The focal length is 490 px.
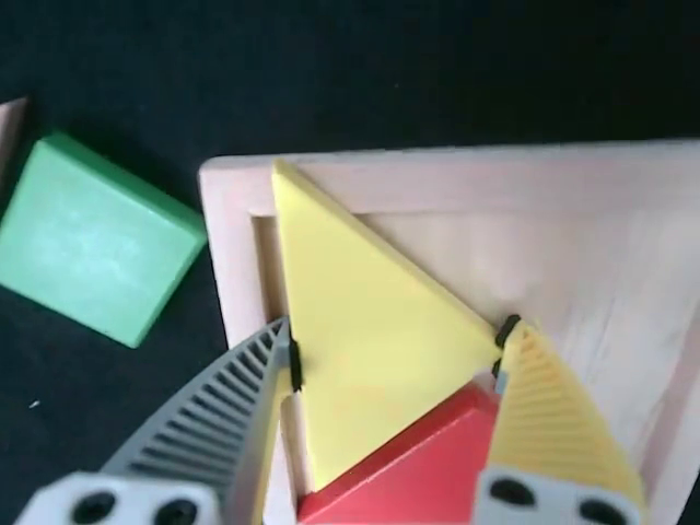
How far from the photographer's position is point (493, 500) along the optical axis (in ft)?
0.24

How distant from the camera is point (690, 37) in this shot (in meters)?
0.11

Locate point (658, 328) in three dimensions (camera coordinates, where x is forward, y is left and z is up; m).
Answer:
(0.139, -0.087, -0.018)

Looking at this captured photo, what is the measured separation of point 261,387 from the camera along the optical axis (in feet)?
0.34

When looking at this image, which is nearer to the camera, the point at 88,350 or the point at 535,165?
the point at 535,165

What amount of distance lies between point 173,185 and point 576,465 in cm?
10.4

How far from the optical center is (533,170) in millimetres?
117

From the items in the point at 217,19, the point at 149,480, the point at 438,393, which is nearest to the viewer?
the point at 149,480

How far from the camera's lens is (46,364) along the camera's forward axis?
0.479ft

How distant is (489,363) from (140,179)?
98 mm

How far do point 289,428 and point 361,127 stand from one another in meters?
0.10

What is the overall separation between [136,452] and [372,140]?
0.08 metres

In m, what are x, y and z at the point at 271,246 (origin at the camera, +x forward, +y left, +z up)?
(0.131, 0.020, 0.005)

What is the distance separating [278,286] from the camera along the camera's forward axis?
0.14 meters

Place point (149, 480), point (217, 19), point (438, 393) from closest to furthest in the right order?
point (149, 480)
point (217, 19)
point (438, 393)

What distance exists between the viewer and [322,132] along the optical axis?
115 millimetres

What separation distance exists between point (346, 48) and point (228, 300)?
70mm

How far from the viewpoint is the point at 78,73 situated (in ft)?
0.35

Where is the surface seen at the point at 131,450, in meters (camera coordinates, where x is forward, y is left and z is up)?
(0.084, 0.037, -0.031)

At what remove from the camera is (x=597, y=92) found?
4.42 inches

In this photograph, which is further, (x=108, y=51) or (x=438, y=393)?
(x=438, y=393)
